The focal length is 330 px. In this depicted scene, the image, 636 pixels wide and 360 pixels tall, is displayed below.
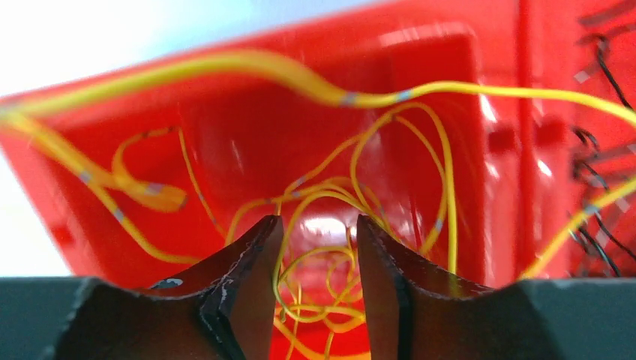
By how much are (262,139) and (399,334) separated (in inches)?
4.25

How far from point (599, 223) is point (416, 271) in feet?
0.48

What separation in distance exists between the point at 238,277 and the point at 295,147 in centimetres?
8.6

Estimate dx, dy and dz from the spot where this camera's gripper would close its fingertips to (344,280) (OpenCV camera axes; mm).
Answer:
(14, 34, 26)

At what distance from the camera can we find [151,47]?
140 millimetres

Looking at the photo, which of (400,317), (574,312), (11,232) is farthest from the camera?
(11,232)

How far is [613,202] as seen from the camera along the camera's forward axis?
163 millimetres

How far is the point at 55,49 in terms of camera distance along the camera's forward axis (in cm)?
14.0

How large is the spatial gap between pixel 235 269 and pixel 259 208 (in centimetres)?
8.2

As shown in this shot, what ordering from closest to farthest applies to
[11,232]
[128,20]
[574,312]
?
[574,312] → [128,20] → [11,232]

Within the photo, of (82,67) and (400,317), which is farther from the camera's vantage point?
(82,67)

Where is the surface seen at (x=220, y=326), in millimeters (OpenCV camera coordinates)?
(-20, 28, 64)

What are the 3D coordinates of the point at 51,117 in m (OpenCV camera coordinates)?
(-0.062, -0.015, 0.074)

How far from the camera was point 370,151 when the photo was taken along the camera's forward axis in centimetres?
15.4

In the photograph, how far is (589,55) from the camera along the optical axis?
13.9 centimetres

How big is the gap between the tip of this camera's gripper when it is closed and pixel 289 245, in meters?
0.03

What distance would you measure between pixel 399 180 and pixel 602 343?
0.421 feet

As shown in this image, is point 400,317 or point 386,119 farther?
point 386,119

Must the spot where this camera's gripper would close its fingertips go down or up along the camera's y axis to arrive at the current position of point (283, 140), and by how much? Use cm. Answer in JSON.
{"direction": "up", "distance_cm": 3.9}

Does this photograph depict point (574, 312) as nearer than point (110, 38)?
Yes

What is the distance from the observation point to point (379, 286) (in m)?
0.10

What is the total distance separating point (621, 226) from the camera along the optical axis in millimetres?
167

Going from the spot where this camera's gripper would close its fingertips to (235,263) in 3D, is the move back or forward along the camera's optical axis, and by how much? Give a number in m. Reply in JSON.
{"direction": "back", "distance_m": 0.062}

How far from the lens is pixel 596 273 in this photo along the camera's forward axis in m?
0.18

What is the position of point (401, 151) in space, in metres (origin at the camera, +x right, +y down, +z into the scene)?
(0.036, -0.015, 0.150)

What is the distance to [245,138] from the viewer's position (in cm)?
15.3

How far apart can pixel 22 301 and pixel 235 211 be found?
5.26 inches
